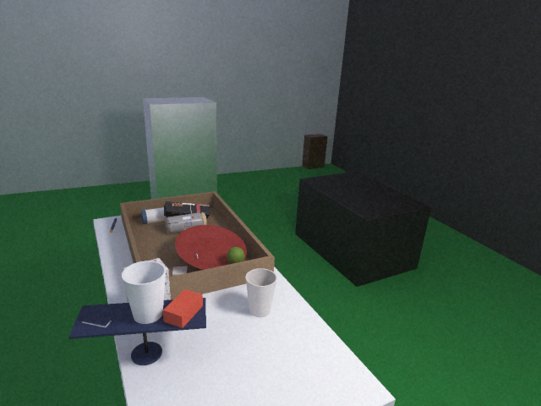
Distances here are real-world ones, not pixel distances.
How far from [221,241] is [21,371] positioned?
1.183 meters

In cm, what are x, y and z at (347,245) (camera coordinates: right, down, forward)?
(49.2, 27.5, 243.2)

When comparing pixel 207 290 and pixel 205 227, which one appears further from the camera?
pixel 205 227

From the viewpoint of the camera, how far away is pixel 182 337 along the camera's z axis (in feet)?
3.145

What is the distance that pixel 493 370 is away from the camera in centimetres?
182.6

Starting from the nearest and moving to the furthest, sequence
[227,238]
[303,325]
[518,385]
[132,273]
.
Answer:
1. [132,273]
2. [303,325]
3. [227,238]
4. [518,385]

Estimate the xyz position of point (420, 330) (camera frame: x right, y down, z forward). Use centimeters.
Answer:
(82.0, 69.5, 206.5)

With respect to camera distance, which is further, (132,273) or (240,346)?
(240,346)

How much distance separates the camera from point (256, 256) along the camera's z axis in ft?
4.255

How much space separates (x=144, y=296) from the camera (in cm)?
79.3

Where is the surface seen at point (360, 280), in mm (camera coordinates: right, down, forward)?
(571, 490, 2396)

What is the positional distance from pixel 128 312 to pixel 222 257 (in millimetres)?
440

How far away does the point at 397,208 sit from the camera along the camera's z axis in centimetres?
240.0

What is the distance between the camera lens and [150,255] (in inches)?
51.47

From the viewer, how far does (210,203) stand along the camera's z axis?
1.682m

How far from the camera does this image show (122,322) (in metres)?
0.833

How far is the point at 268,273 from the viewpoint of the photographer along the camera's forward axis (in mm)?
1061

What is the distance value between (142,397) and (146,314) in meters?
0.171

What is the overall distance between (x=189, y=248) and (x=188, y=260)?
0.073 meters

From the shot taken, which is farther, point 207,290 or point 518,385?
point 518,385

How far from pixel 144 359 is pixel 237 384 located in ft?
0.741

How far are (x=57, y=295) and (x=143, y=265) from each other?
5.529ft

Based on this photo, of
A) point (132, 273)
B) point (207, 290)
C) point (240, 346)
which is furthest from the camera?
point (207, 290)
